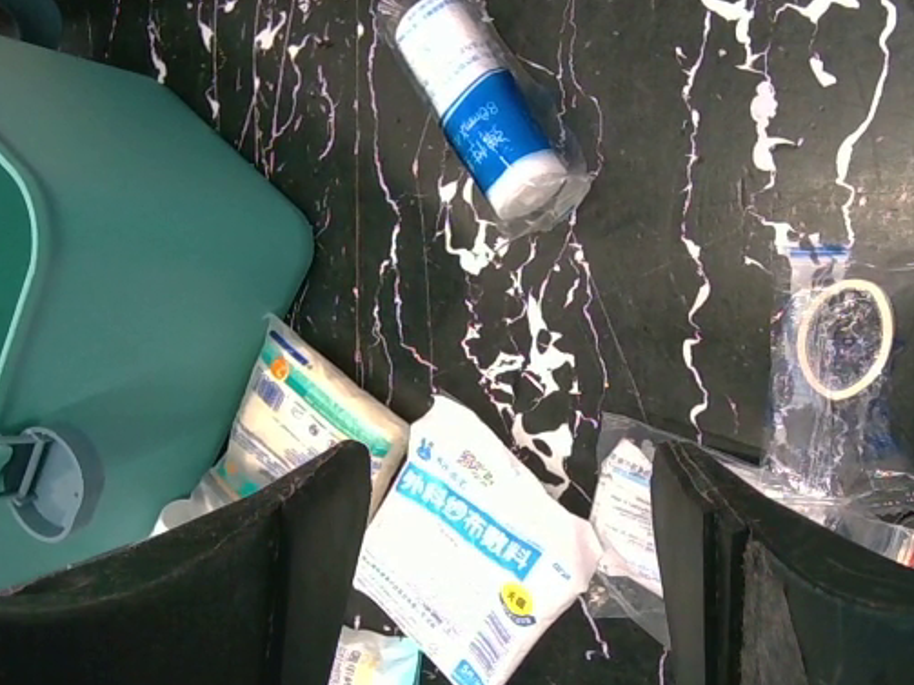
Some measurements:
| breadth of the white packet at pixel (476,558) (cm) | 8.7 |
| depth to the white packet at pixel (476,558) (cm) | 28.4 |
